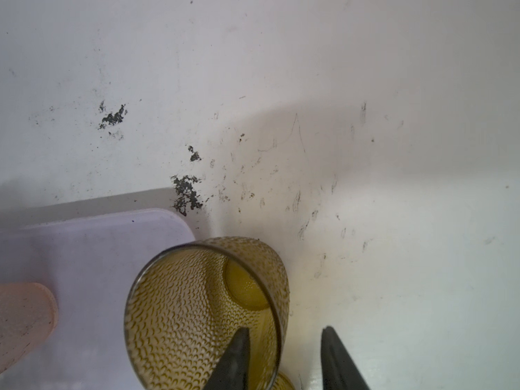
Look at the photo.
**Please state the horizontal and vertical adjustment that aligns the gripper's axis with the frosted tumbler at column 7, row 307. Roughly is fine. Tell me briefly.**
Move the gripper 8 inches left and 2 inches down.

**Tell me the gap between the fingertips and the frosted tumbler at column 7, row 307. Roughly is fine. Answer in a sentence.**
From the fingertips, the distance to the frosted tumbler at column 7, row 307 comes to 9 inches.

